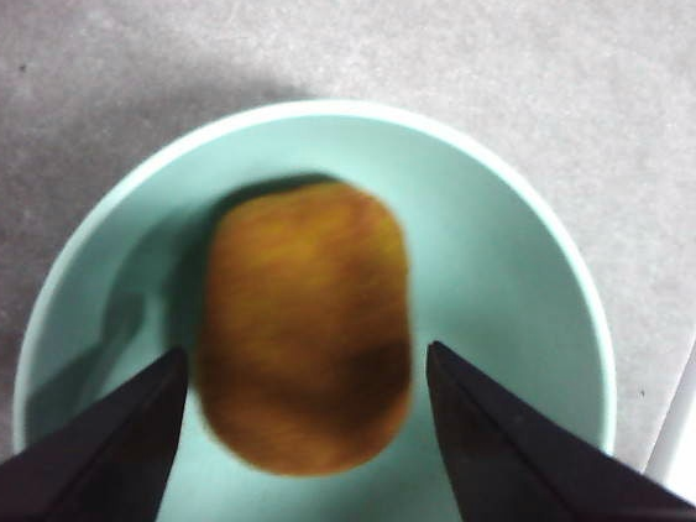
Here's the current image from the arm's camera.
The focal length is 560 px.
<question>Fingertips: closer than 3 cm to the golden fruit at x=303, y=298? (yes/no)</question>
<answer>Yes</answer>
